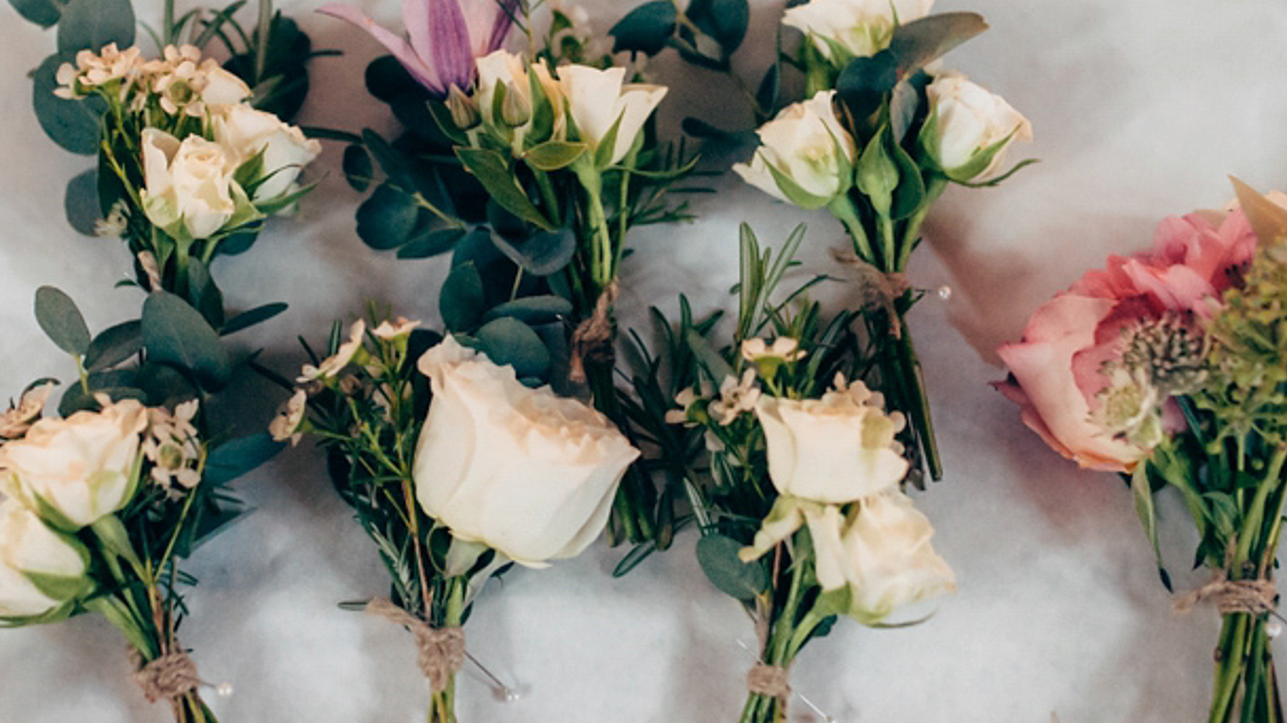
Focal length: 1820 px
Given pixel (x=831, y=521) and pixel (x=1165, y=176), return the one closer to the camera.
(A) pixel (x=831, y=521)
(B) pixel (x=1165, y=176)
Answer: (A)
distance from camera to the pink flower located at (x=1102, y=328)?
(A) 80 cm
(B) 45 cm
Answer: (B)
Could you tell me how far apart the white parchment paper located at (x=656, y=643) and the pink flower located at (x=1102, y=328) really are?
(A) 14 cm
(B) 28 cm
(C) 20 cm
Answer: (A)
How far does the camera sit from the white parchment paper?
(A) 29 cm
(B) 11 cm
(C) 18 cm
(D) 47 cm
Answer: (D)
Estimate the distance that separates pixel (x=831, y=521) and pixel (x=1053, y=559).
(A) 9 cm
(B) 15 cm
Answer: (A)
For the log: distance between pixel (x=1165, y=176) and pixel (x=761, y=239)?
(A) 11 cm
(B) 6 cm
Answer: (A)
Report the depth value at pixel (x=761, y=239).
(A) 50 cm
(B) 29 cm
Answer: (A)
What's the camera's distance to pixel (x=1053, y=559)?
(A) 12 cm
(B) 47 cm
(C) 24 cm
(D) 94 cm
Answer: (B)
